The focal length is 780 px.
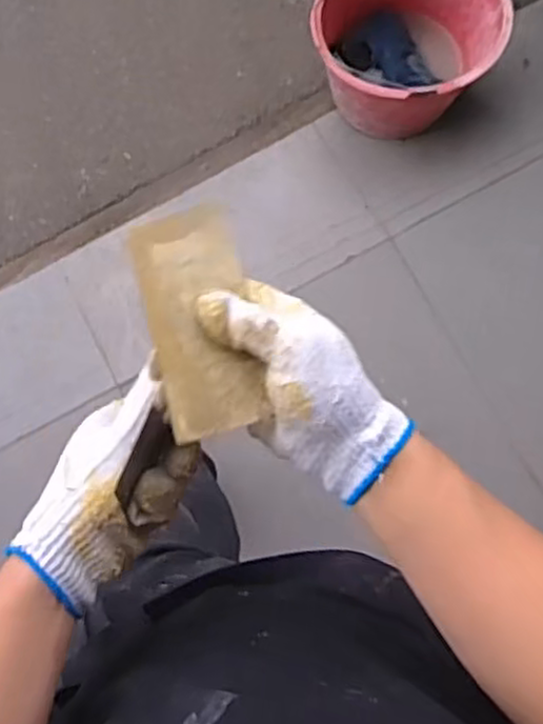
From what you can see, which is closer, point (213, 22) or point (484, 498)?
point (484, 498)

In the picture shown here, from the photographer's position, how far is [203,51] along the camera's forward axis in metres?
1.50

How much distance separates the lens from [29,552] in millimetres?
453

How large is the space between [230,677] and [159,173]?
121.3cm

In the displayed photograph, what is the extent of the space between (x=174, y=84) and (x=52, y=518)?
4.006 ft

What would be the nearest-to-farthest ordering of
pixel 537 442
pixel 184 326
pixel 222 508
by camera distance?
pixel 184 326
pixel 222 508
pixel 537 442

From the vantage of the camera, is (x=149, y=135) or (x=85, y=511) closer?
(x=85, y=511)

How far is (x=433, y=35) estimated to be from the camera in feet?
4.53

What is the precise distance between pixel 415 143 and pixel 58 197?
27.24 inches

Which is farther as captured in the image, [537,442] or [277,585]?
[537,442]

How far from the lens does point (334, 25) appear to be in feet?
4.42

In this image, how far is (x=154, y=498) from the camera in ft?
1.60

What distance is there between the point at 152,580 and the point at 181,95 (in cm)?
107.2

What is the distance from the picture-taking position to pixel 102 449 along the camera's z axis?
47.3 cm

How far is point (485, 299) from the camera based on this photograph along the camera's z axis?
1.46 m

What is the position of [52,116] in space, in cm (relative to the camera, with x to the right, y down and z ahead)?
(-43.3, -48.4, 147.5)

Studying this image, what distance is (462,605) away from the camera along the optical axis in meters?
0.46

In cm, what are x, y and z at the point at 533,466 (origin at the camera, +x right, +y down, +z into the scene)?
(45.3, 18.1, 142.0)

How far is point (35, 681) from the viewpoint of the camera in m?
0.45

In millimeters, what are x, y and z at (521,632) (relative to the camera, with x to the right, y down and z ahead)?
(134, 146, 443)

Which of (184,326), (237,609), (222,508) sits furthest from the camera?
(222,508)

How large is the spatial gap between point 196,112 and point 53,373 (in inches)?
23.28

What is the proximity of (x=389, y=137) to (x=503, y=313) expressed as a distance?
38.4 centimetres
